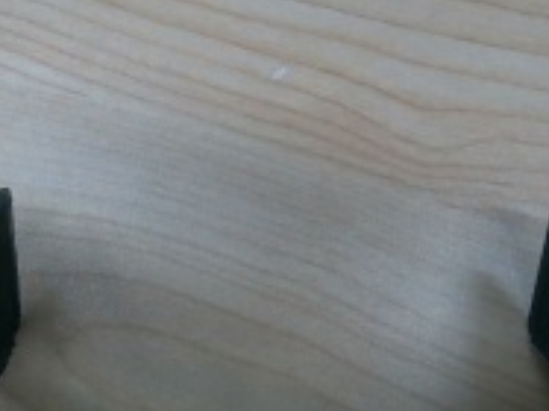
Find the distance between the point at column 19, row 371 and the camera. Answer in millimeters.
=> 97 mm.
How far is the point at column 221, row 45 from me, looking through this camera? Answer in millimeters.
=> 130 mm.
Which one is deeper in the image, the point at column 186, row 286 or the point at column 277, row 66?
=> The point at column 277, row 66.
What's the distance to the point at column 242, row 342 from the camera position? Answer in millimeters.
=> 103 mm.
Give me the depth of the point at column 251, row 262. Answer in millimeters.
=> 109 mm.
